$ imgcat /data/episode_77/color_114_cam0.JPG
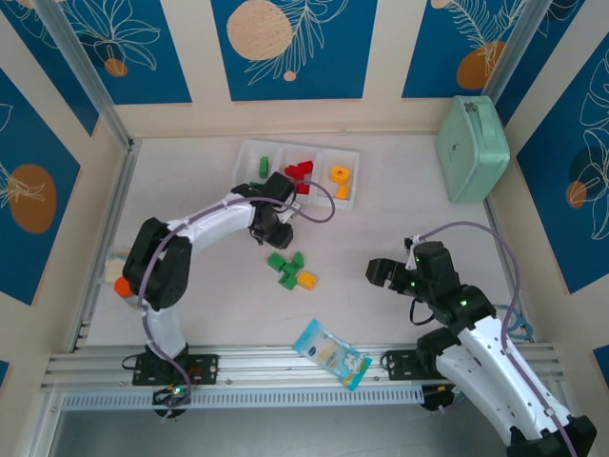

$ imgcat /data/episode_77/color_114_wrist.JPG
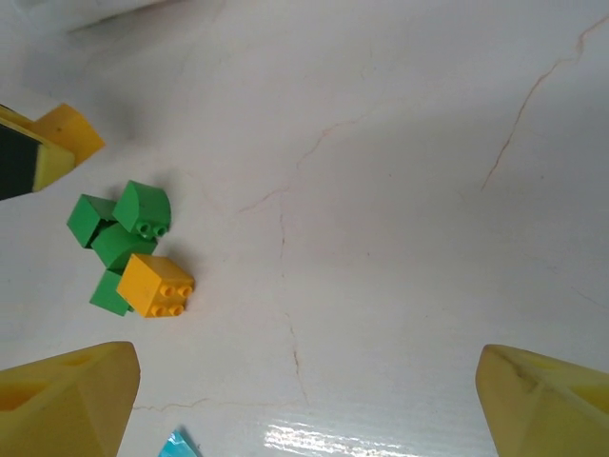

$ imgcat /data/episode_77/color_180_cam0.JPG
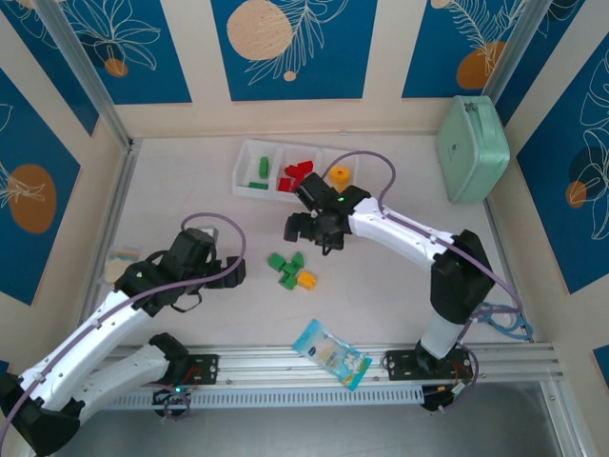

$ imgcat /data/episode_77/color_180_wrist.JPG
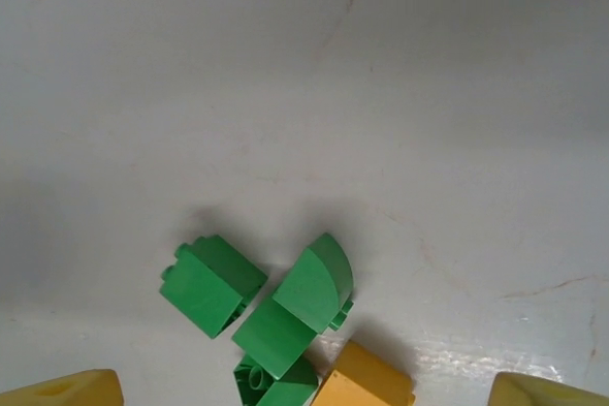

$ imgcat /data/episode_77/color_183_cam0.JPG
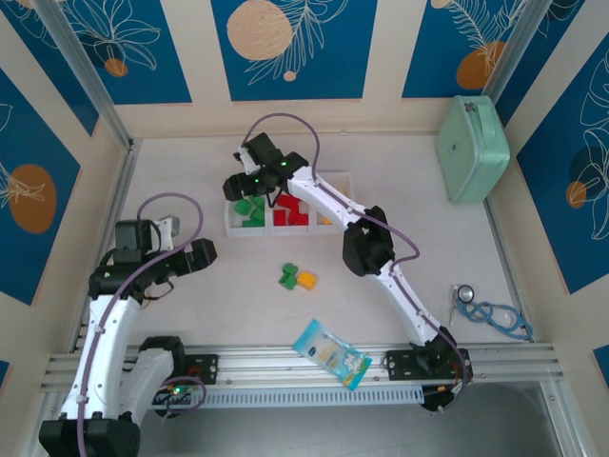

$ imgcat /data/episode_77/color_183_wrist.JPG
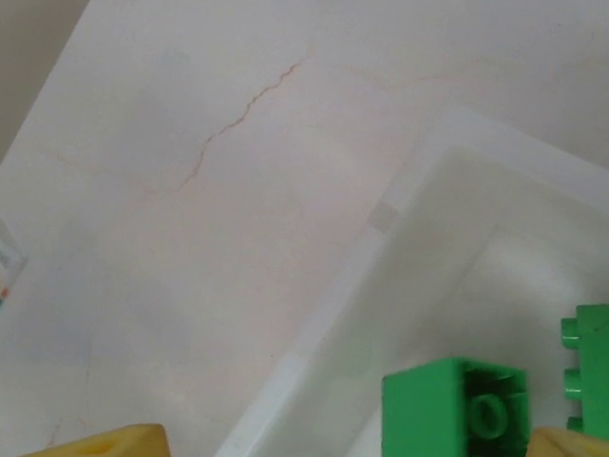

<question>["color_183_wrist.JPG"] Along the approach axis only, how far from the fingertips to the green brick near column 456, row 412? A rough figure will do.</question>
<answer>5 cm</answer>
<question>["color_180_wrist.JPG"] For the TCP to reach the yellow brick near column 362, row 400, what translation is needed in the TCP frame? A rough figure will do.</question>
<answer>3 cm to the right, then 7 cm down, then 7 cm forward</answer>
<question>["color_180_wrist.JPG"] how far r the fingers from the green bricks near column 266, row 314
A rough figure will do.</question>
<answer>11 cm</answer>
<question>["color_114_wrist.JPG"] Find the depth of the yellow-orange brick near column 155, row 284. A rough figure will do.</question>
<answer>26 cm</answer>
